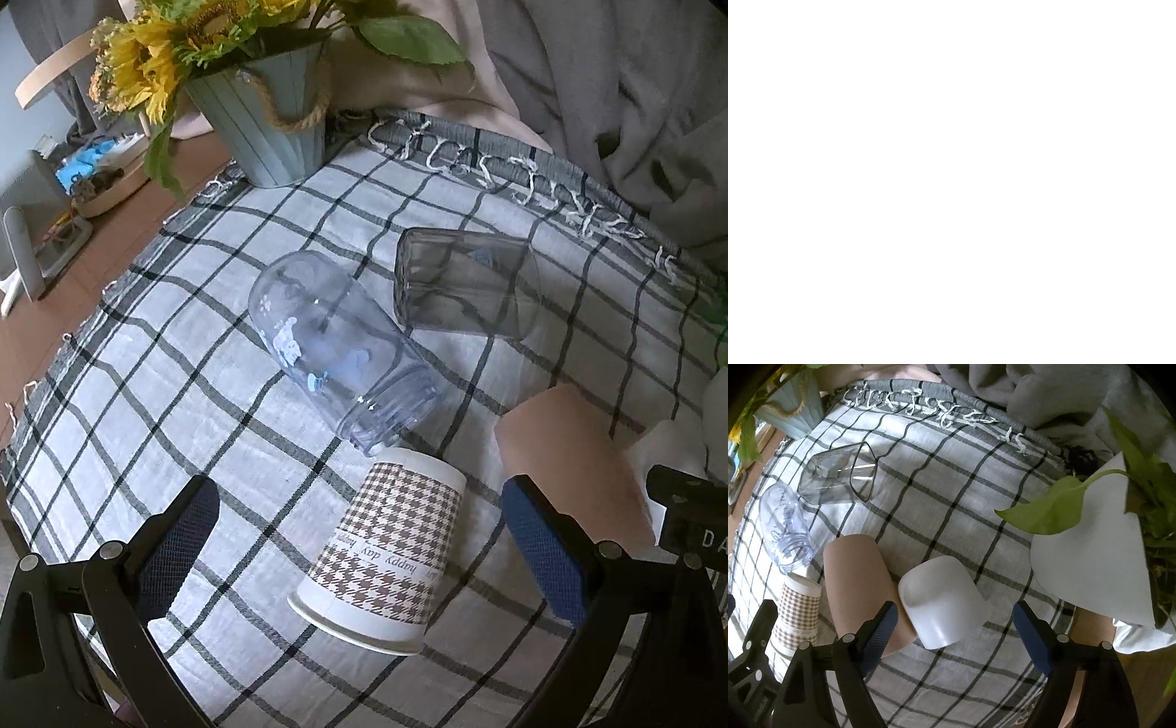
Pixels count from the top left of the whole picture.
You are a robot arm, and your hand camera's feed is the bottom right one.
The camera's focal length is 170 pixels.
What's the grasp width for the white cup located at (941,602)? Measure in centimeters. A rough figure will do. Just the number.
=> 6
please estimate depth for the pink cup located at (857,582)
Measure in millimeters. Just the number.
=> 121
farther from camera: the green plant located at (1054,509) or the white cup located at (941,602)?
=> white cup
